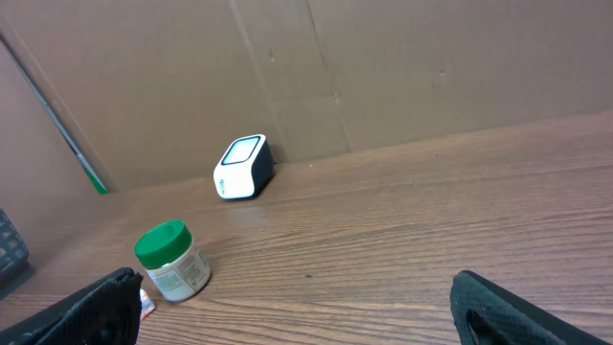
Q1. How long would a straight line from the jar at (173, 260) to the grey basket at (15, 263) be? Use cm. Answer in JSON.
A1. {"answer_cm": 44.4}

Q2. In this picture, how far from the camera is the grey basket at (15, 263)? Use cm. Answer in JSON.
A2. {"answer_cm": 58.0}

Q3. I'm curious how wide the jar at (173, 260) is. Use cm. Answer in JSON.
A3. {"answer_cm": 6.3}

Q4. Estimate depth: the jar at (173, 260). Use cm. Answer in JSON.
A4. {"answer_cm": 37.1}

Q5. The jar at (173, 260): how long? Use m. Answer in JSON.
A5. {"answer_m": 0.101}

